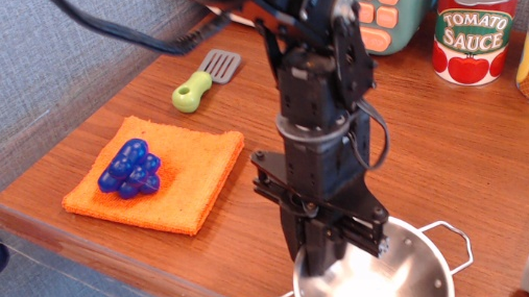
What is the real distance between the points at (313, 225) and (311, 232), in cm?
0.7
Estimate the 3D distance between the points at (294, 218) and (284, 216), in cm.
0.7
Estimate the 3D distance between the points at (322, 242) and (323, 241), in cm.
0.1
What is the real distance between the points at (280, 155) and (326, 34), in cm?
12.0
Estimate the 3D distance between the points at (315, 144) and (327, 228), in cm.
5.8
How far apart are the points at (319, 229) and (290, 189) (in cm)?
3.4
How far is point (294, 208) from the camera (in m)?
0.383
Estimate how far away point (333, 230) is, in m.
0.375
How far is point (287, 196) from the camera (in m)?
0.387
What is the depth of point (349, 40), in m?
0.306
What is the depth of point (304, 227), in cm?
40.1
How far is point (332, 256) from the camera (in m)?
0.407
